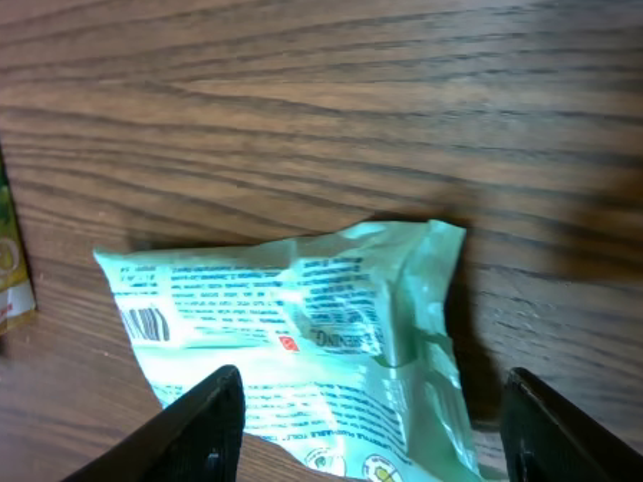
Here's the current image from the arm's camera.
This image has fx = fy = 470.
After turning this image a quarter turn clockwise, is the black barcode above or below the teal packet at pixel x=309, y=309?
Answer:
above
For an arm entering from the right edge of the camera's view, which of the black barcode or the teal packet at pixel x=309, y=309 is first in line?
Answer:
the teal packet
